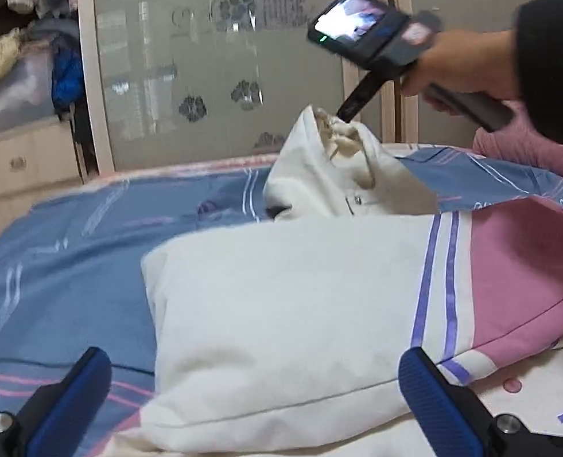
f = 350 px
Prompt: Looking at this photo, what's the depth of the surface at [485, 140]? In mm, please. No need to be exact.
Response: About 988 millimetres

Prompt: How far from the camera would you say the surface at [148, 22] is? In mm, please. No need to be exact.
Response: About 861 millimetres

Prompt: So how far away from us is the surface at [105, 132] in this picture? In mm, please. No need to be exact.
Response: About 938 millimetres

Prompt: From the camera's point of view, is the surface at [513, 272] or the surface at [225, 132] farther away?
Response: The surface at [225, 132]

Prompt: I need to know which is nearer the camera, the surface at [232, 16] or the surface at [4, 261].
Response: The surface at [4, 261]

